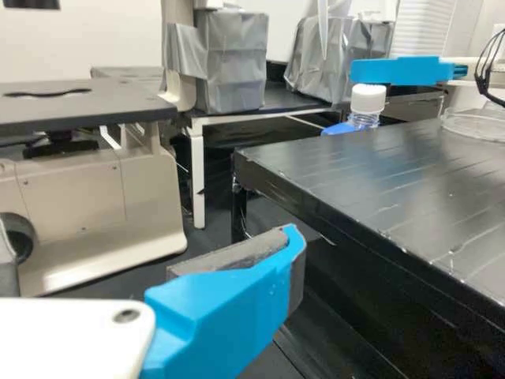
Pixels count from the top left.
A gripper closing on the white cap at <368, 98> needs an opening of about 4 centimeters.
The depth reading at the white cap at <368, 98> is 40 centimeters.
